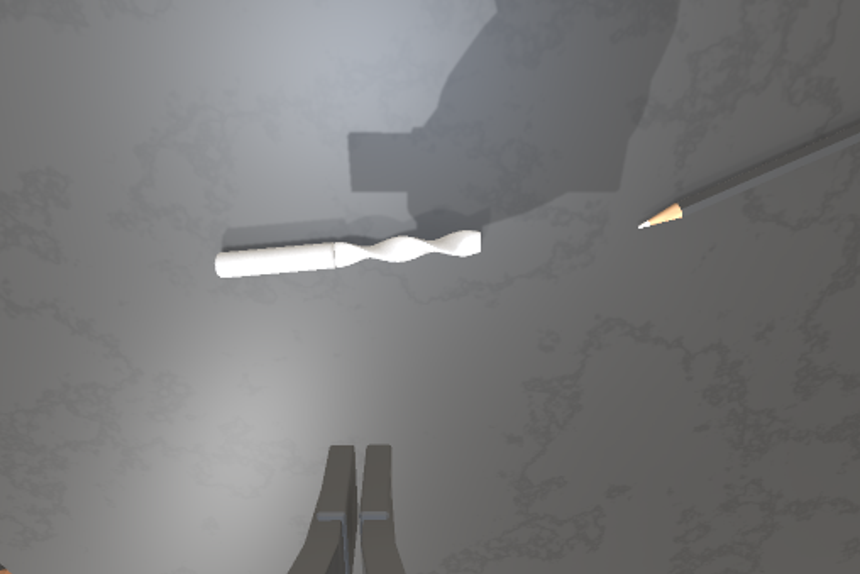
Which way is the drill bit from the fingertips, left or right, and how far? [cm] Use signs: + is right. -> -1.7
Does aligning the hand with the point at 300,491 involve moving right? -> nope
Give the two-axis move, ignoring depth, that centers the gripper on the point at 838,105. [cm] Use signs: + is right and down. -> [17.5, -6.9]
